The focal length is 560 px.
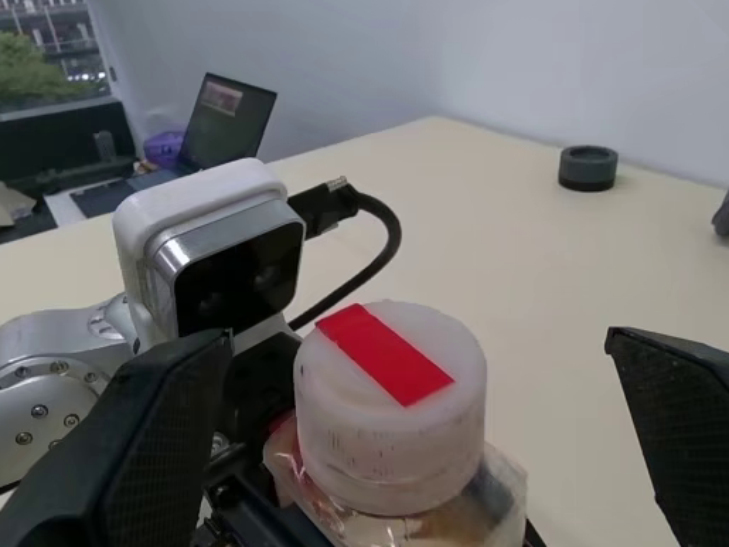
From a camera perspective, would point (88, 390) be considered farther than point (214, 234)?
Yes

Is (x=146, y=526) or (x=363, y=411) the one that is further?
(x=363, y=411)

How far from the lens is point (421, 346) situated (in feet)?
0.366

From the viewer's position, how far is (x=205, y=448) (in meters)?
0.086

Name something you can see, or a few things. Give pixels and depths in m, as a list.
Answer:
- red-and-white cap [392, 377]: 0.104 m

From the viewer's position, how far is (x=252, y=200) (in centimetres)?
15.1

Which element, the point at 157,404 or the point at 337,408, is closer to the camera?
the point at 157,404

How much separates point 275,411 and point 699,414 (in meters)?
0.120

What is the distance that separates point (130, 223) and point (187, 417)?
0.077 metres

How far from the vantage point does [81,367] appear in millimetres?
197

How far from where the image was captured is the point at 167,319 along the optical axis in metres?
0.146

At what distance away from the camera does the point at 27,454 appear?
196 millimetres

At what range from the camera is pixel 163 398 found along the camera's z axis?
72 mm

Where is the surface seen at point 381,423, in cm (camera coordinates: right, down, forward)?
(0.3, 2.6, 9.6)

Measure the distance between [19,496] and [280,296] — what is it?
113 millimetres

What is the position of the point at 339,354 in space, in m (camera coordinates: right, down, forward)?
(-0.005, 0.017, 0.115)

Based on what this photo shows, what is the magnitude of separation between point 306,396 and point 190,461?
0.032 m

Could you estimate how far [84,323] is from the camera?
212 millimetres
